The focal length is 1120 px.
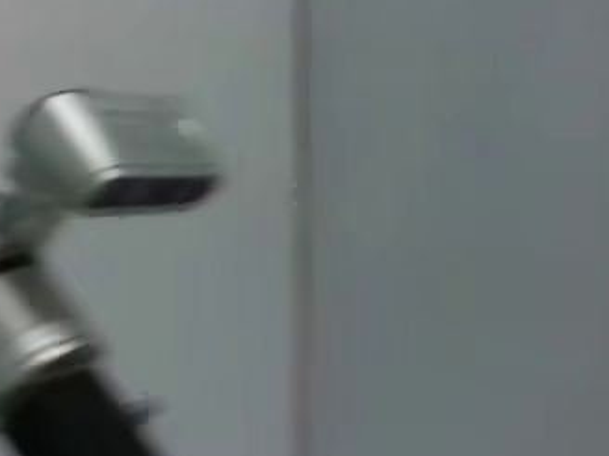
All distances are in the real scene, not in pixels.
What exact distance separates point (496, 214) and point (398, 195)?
0.389ft

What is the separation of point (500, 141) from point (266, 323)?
0.976 ft

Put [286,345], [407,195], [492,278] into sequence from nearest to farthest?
[492,278] < [407,195] < [286,345]

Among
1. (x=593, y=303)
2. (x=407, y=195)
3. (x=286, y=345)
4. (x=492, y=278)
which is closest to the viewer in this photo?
(x=593, y=303)

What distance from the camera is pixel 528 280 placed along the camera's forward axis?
0.72 m

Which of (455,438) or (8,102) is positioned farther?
(8,102)

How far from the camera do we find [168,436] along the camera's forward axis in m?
0.91

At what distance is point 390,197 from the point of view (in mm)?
866

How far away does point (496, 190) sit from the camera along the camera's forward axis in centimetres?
75.9

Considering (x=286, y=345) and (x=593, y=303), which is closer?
(x=593, y=303)

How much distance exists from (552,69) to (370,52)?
0.724 feet

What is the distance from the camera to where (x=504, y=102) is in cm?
75.9

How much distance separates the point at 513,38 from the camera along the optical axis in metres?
0.76

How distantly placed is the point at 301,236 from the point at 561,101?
327 millimetres

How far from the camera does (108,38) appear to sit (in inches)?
36.84

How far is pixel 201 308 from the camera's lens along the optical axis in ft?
3.07

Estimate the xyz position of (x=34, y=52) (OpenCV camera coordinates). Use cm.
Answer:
(-21.2, -13.8, 90.3)

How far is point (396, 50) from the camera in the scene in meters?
0.88

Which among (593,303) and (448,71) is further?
(448,71)

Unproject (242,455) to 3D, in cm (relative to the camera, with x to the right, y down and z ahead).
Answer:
(-5.1, 18.8, 93.5)

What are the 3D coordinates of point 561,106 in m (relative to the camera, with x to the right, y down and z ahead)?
(0.164, -0.078, 0.712)

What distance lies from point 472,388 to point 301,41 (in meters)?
0.39

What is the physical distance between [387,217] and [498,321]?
157 millimetres
